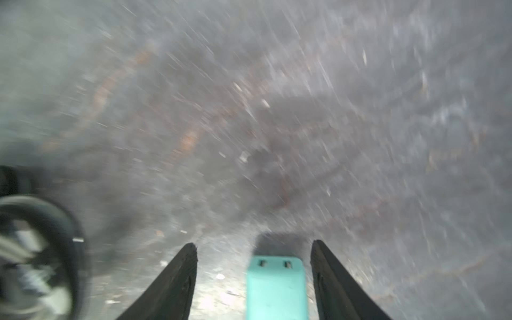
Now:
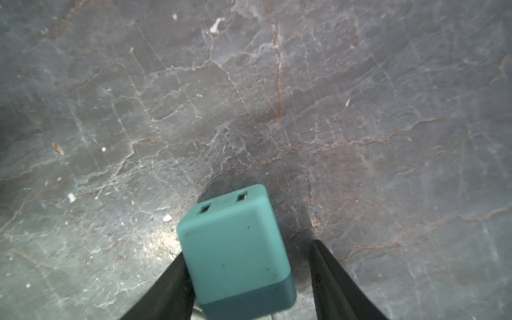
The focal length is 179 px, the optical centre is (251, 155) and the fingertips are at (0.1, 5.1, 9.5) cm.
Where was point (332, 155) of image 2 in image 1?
[325, 228]
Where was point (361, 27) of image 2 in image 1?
[328, 148]
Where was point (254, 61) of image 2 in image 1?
[267, 173]
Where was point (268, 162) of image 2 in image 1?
[283, 235]
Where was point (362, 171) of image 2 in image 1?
[348, 238]
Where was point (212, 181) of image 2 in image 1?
[248, 250]
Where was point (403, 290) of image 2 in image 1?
out of view
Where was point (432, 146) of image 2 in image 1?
[396, 217]
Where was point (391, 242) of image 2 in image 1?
[385, 294]
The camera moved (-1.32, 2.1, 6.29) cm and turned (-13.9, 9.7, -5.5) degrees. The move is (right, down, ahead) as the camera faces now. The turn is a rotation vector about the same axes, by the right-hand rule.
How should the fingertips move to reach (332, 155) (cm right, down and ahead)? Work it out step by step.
In image 1: (325, 228)
Lens distortion: small
Corrected for the turn = (325, 228) rotated by (13.9, -9.7, 5.5) degrees = (283, 183)
Parallax in x = 283 - 332 = -49 px
Pixels from centre = 283 - 251 = 32 px
Depth = (focal length × move right - pixels from centre × move ahead) / parallax = (179 × (-1.32) - 32 × 6.29) / (-49) = (-236.28 - 201.28) / (-49) = -437.56 / (-49) = 8.9 cm
Right of the camera = (x - centre x) × depth / focal length = (332 - 251) × 8.9 / 179 = 4.0 cm
Down from the camera = (y - centre y) × depth / focal length = (155 - 155) × 8.9 / 179 = 0.0 cm
From the fingertips = (right, down, depth) - fingertips = (4.0, 0.0, 8.9) - (0.1, 5.1, 9.5) = (3.9, -5.1, -0.6) cm
Would the fingertips close on that exact spot? no
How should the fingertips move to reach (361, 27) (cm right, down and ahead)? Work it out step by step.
In image 1: (328, 148)
Lens distortion: small, but non-square pixels can throw off triangulation
Estimated depth ≈ 8.5 cm
Right of the camera ≈ 5.2 cm
Down from the camera ≈ -5.7 cm
From the fingertips = (right, down, depth) - fingertips = (5.2, -5.7, 8.5) - (0.1, 5.1, 9.5) = (5.1, -10.8, -1.0) cm
Would the fingertips close on that exact spot? no
